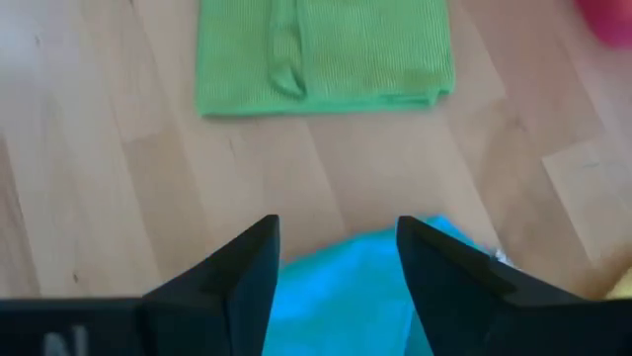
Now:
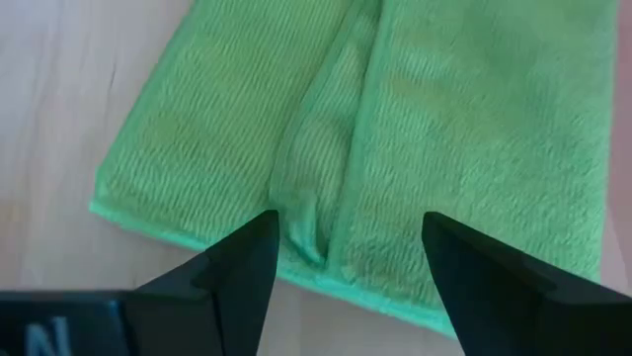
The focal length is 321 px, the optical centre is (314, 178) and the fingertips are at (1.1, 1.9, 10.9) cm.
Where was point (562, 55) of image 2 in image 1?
out of view
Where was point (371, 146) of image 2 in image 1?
[310, 30]
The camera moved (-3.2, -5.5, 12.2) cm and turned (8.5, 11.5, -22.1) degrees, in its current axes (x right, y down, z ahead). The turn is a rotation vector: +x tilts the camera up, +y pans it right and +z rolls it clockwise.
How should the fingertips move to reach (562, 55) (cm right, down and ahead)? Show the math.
Same point in image 1: out of view, so can't triangulate
Depth by eye ≈ 14.8 cm
Right of the camera ≈ 11.6 cm
Down from the camera ≈ -5.7 cm
From the fingertips = (right, down, depth) - fingertips = (11.6, -5.7, 14.8) - (1.1, 1.9, 10.9) = (10.5, -7.6, 3.9) cm
Between the fingers? no
